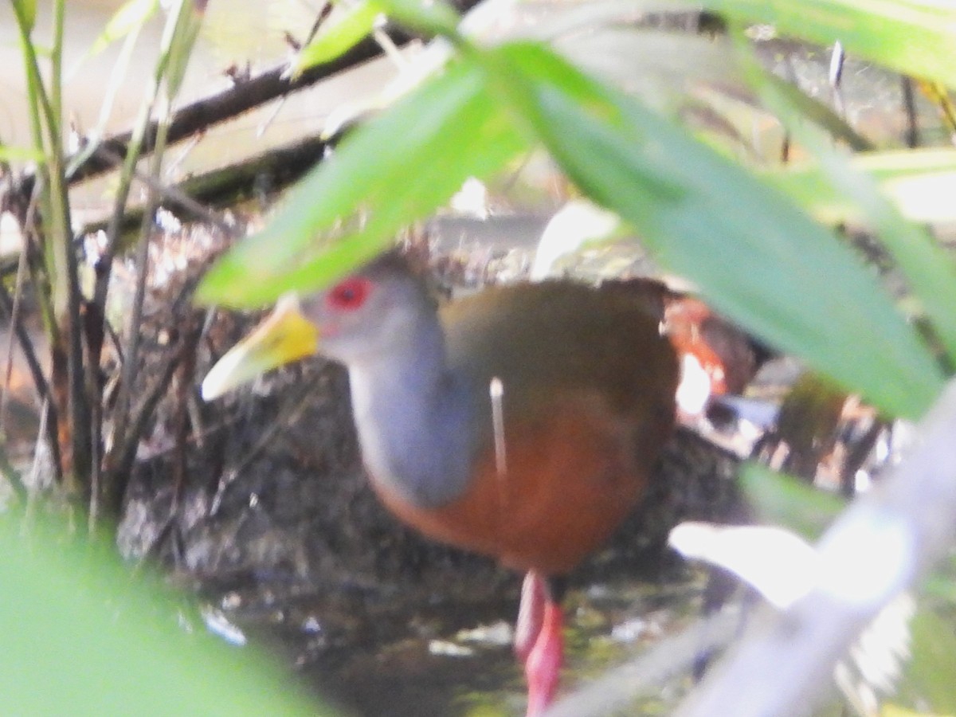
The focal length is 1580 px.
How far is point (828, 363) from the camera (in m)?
0.562
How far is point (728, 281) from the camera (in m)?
0.559
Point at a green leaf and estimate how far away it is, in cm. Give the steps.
Location: (722, 230)
Edges: (489, 51), (933, 395)
Size in pixels = √((933 - 489)² + (395 - 51)²) = 562 px
Actual size ≈ 20.0 cm
Distance from the camera = focal length · actual size / size in pixels = 1580 · 20.0 / 562 = 56.2 cm
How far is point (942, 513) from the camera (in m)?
0.491
